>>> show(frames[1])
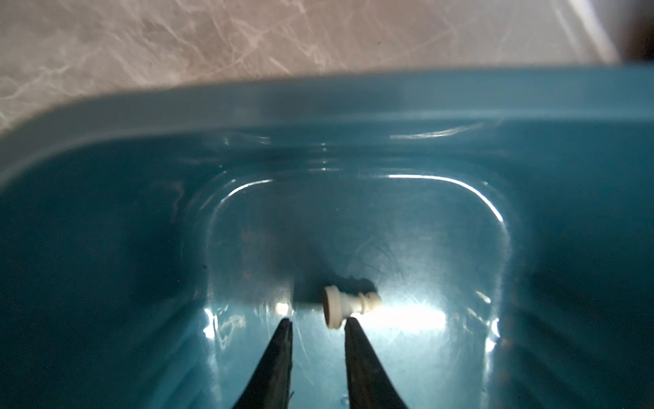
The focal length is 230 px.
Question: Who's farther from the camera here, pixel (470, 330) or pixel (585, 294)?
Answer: pixel (470, 330)

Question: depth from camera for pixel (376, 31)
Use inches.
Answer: 3.4 inches

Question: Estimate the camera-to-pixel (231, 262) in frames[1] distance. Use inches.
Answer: 4.0 inches

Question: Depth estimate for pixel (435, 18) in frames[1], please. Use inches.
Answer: 3.3 inches

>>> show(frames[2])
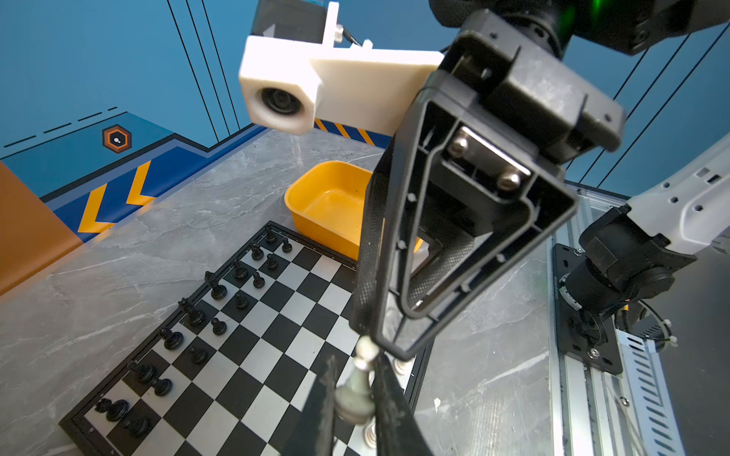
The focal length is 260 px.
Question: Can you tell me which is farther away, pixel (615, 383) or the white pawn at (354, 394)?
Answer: pixel (615, 383)

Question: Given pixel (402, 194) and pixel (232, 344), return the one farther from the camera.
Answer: pixel (232, 344)

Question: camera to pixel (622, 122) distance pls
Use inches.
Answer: 3.3 inches

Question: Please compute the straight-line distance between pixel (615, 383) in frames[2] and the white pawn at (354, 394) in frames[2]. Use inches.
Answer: 16.8 inches

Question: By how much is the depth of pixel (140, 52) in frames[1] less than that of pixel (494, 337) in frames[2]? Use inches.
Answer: 10.4 inches

